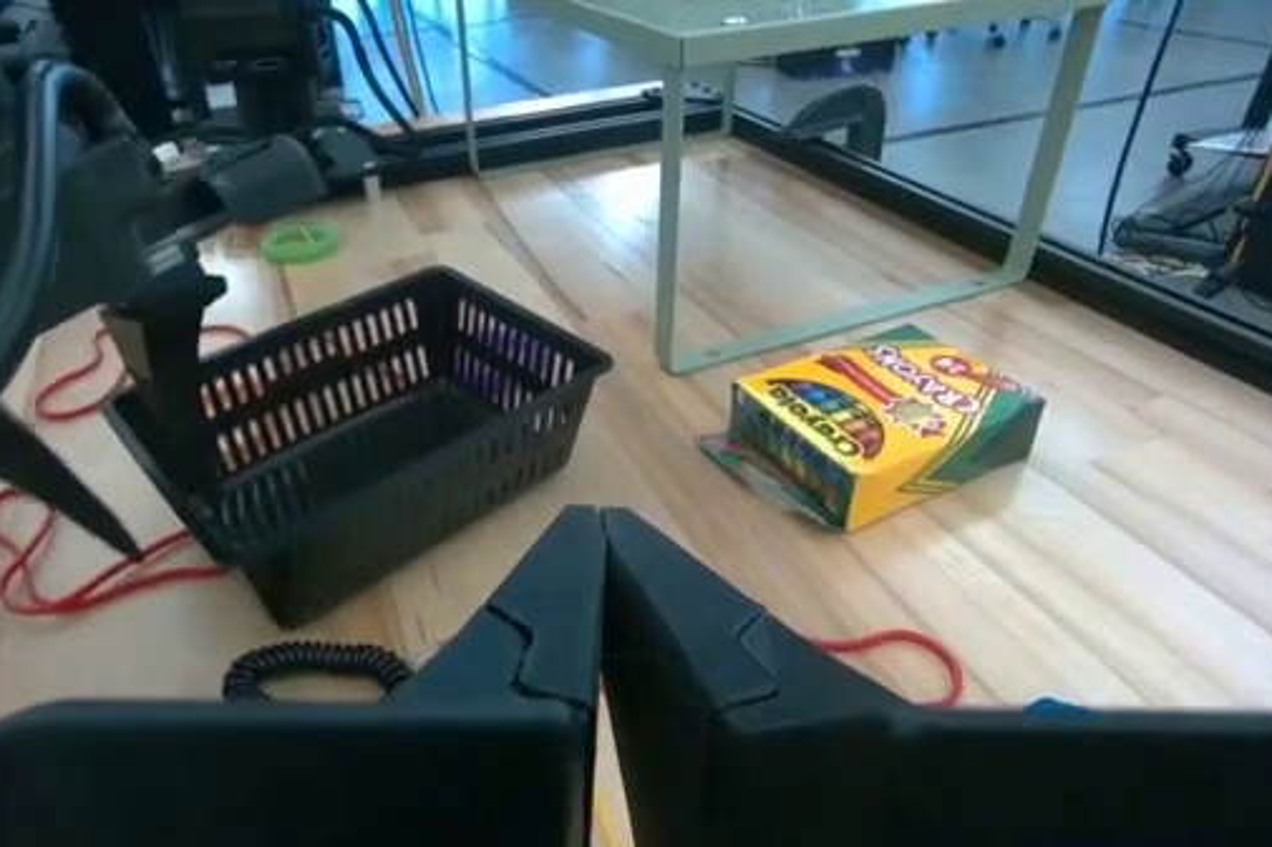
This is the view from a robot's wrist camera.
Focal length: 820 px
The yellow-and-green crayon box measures 0.104 m across.
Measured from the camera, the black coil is 0.257 m away.
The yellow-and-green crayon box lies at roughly 0.313 m from the camera.
